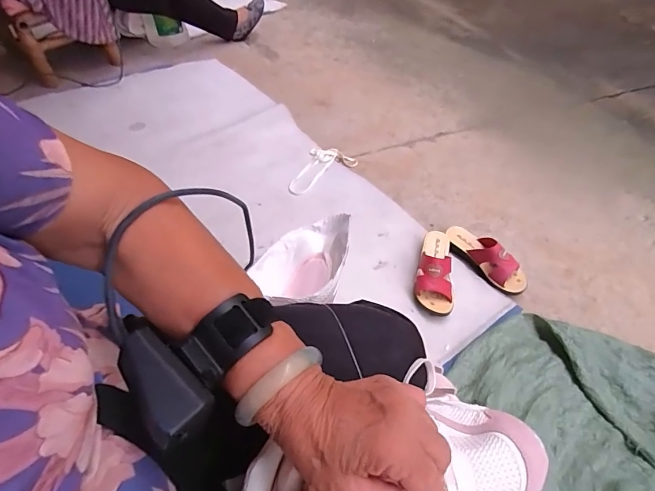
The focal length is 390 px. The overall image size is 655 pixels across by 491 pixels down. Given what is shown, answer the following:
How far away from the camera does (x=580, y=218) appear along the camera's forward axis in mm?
1078

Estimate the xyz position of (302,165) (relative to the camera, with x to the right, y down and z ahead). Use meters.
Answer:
(-0.074, -0.252, 1.229)

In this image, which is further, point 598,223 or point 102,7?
point 102,7

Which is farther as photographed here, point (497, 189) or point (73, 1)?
point (73, 1)

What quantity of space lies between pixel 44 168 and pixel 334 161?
104.5 centimetres

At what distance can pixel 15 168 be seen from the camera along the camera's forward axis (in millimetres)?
216

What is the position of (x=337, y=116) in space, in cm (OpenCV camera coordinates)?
(4.0, -45.6, 137.7)

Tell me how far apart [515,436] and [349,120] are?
4.024 ft

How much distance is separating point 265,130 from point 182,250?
115.1 centimetres

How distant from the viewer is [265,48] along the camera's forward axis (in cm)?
171.2

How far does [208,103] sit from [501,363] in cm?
131.1

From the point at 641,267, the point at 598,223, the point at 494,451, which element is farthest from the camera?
the point at 598,223

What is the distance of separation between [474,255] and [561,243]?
0.279 metres

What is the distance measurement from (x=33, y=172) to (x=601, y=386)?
0.929 meters

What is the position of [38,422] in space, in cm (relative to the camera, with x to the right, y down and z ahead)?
(-13.6, 8.3, 20.2)

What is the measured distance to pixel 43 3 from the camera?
53.09 inches

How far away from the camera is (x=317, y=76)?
62.74 inches

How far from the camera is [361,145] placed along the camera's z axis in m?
1.278

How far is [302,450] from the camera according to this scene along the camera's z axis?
0.237 meters

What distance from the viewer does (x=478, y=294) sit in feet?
2.985

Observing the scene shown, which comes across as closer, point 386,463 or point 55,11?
point 386,463

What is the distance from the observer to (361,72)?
5.282ft

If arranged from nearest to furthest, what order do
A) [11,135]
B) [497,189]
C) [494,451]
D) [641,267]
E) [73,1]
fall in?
[11,135], [494,451], [641,267], [497,189], [73,1]
